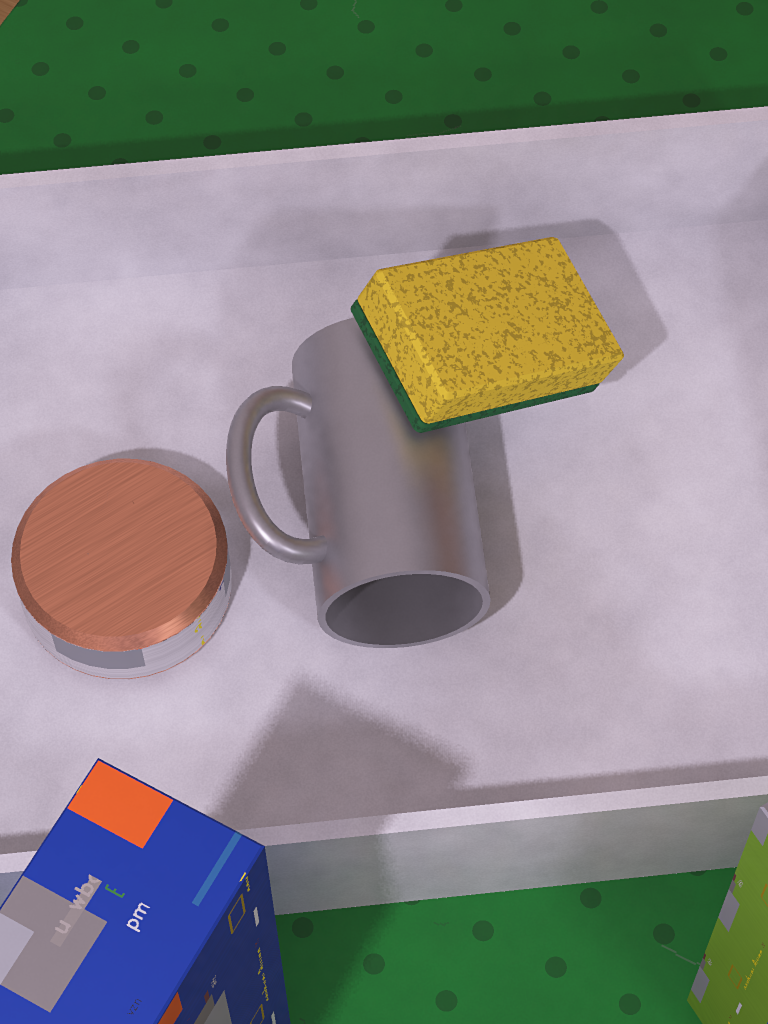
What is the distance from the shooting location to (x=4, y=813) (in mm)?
894

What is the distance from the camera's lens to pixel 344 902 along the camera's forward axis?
873 mm

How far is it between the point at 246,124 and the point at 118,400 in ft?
0.512

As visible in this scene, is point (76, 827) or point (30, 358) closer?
point (76, 827)

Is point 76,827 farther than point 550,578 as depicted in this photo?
No

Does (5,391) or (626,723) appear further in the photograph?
(5,391)

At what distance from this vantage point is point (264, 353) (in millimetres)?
992

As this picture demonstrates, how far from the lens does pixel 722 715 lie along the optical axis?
91.2 centimetres

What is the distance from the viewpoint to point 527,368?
90.0 centimetres

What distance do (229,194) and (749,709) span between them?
0.300 metres

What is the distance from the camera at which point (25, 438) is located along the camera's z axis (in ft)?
3.193

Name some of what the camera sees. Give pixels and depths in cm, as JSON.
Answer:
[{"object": "can", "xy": [122, 568], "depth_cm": 90.5}]

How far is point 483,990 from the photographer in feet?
2.831

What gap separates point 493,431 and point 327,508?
0.359 ft

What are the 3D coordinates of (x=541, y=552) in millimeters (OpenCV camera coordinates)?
(64, 16, 946)

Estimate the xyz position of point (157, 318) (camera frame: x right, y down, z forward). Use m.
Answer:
(-0.098, -0.083, 1.001)

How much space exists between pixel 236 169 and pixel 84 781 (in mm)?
341

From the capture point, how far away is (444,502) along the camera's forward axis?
2.913ft
